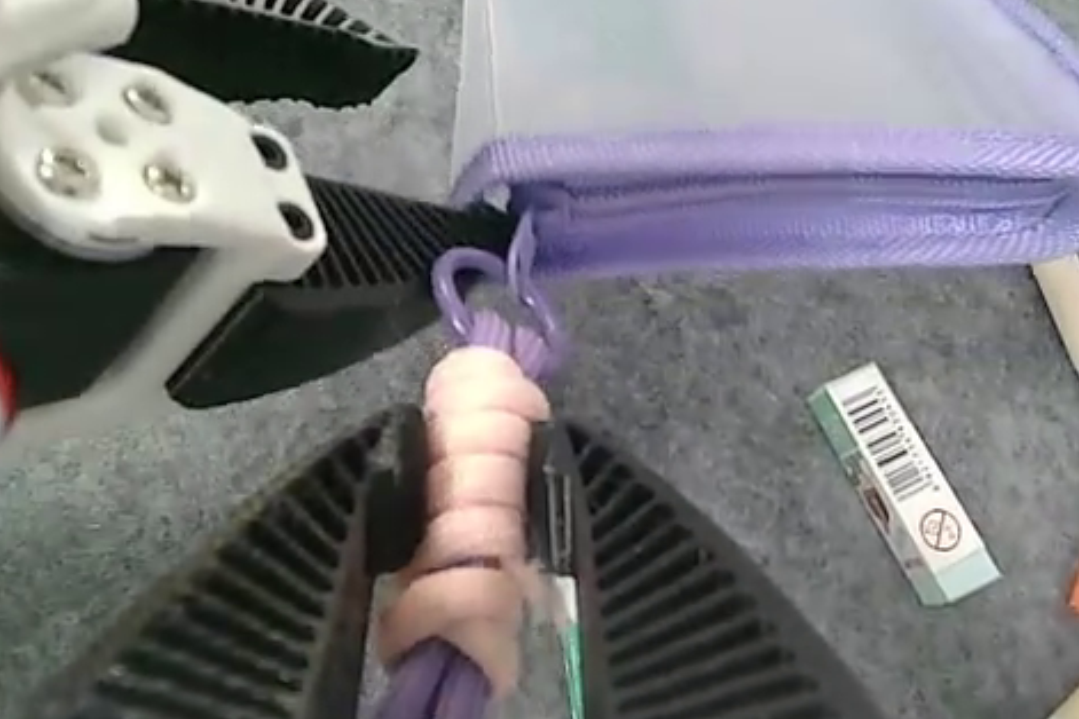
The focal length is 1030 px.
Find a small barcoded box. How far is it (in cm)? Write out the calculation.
Position in the image: (903, 479)
Edges: (865, 509), (938, 465)
Size in pixels = √((938 − 865)² + (509 − 465)²) = 85 px
Real size ≈ 2.1 cm
Distance from the camera = focal length × real size ÷ size in pixels = 1030 × 2.1 ÷ 85 = 25.4 cm
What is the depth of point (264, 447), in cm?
26.1
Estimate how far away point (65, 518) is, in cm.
25.2
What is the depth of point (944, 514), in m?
0.252
